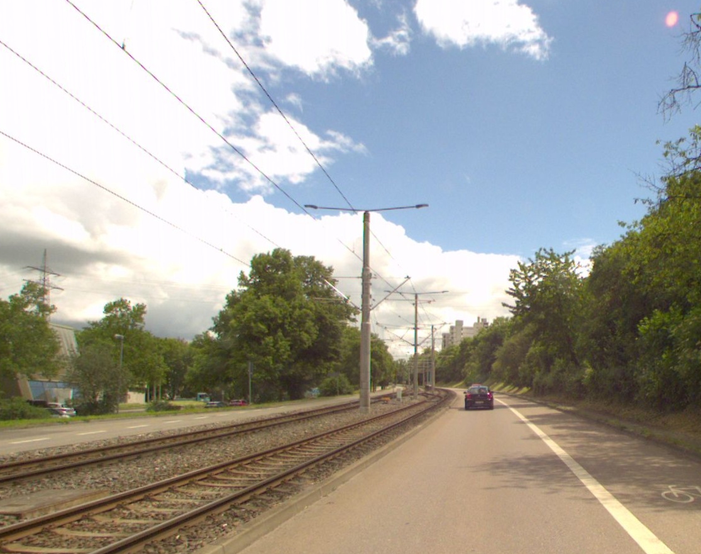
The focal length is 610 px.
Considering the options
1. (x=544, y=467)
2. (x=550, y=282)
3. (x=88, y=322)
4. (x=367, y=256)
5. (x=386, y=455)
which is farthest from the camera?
(x=88, y=322)

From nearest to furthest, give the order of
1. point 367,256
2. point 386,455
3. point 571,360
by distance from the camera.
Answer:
1. point 386,455
2. point 367,256
3. point 571,360

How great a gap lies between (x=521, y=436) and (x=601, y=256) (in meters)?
11.6

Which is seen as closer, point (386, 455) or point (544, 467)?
point (544, 467)

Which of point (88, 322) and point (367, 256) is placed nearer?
point (367, 256)

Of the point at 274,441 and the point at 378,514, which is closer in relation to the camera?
the point at 378,514

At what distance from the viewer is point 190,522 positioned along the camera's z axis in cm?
729

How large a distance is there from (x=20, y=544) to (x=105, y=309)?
67.2 m

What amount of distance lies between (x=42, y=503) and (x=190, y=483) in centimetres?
229

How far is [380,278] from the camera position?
33287 mm

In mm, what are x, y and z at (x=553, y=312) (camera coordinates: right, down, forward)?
(13672, 2193, 39447)

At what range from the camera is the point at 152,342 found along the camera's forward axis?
70.6 m

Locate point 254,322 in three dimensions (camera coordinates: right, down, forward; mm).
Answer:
(-7055, 3778, 51553)

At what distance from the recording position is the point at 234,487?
404 inches

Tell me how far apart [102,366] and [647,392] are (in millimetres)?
35191

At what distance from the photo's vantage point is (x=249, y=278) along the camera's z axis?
57.0 metres

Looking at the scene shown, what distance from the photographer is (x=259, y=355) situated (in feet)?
167

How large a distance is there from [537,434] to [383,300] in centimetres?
1672

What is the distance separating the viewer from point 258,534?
6300mm

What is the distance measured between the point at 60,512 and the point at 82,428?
20771 millimetres

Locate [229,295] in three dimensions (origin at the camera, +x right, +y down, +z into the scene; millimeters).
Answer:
(-9463, 1780, 55341)

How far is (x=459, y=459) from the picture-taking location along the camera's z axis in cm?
1191

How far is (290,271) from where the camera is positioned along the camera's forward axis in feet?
188
